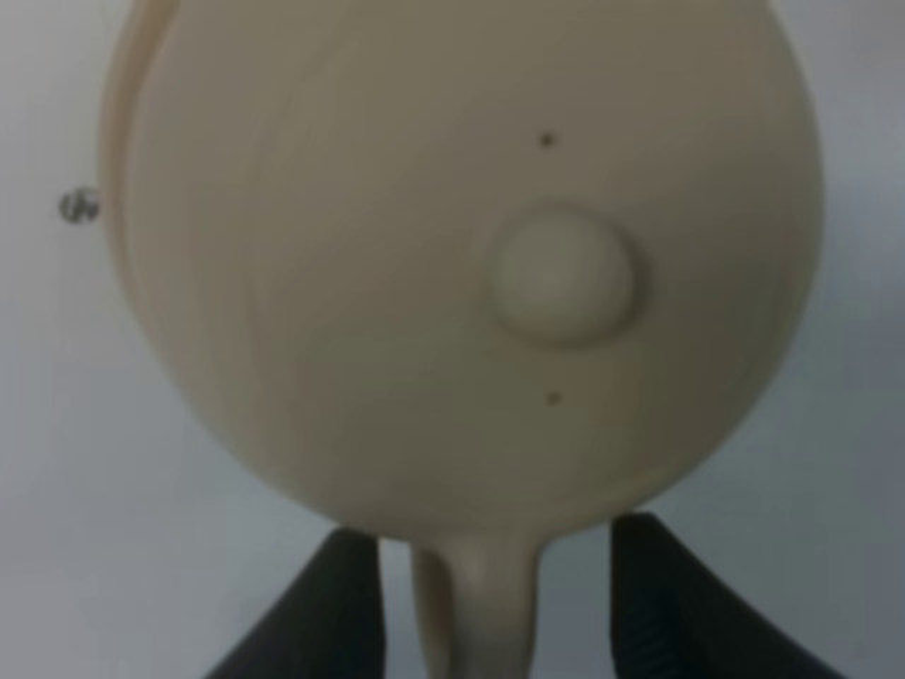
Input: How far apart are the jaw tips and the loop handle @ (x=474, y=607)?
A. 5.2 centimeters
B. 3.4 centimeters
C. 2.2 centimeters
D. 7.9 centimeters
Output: C.
